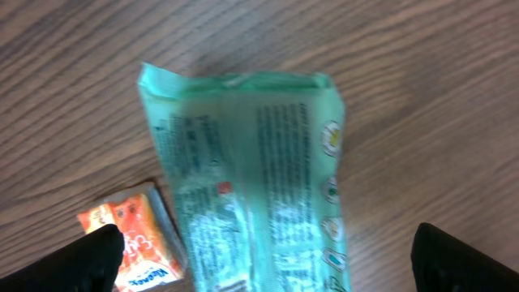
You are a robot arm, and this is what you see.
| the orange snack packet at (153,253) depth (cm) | 18.8 |
